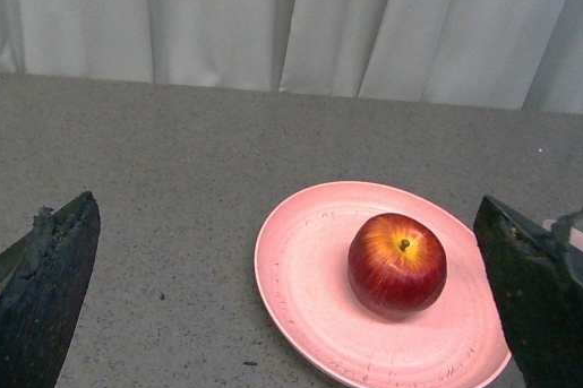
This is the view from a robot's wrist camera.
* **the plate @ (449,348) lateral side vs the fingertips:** right
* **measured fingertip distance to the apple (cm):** 29
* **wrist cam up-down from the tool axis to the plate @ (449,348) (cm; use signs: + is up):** -27
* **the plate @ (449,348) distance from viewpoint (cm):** 37
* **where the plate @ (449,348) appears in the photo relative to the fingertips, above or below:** below
